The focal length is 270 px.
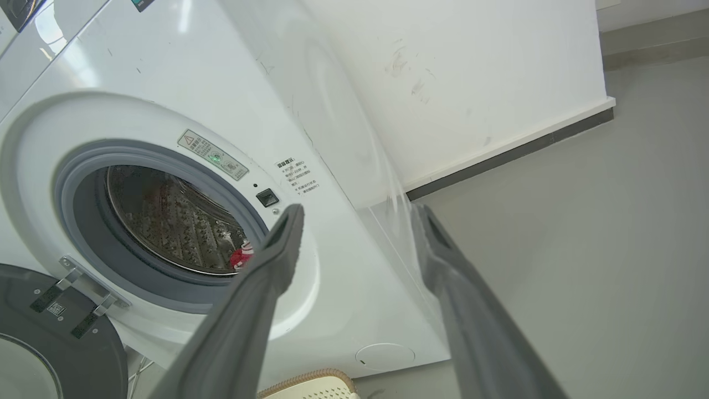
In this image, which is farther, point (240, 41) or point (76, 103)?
point (76, 103)

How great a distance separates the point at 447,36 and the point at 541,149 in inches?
19.28

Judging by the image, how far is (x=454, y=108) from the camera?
855mm

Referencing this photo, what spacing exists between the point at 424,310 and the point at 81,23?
1.868 feet

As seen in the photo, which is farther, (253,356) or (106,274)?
(106,274)

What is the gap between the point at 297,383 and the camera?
20.34 inches

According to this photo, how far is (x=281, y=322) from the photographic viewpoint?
51.2 cm

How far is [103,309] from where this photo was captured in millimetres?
483

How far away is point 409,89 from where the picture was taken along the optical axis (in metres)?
0.84

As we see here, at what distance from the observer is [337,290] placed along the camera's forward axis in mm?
427

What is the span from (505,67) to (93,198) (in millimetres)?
1014

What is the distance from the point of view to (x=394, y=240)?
47.9cm

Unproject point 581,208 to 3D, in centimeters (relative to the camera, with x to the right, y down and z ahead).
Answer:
(56.7, 3.1, 66.1)

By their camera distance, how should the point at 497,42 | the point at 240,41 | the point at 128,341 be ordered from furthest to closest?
the point at 497,42, the point at 128,341, the point at 240,41

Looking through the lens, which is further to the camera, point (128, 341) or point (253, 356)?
point (128, 341)

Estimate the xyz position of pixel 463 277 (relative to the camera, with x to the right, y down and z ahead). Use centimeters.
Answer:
(3.2, 2.3, 7.7)

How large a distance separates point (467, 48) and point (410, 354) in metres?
0.79

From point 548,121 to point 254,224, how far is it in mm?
932

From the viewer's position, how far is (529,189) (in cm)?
79.5

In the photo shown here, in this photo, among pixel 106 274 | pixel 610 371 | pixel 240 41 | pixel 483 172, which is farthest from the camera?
pixel 483 172

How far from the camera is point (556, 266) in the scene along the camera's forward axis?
0.59 m

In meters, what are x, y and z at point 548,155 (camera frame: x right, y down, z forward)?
(0.623, -0.127, 0.858)

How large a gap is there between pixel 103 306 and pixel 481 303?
66.9 centimetres
